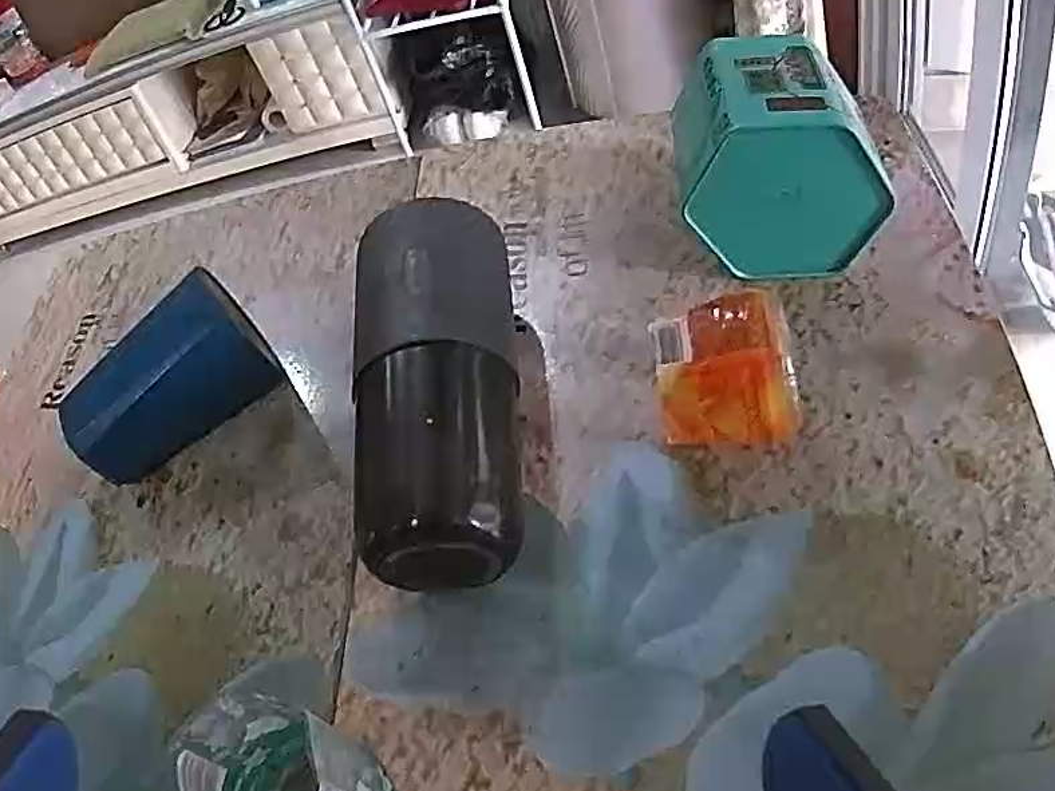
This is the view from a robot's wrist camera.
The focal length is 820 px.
1. Suppose the orange packet at (726,375) and the dark bottle at (435,387) switched positions. On which side of the orange packet at (726,375) would the dark bottle at (435,387) then be, right or left?
right
2. In a horizontally mirrored copy of this shot, the orange packet at (726,375) sits on which side of the dark bottle at (435,387), left or right?
left
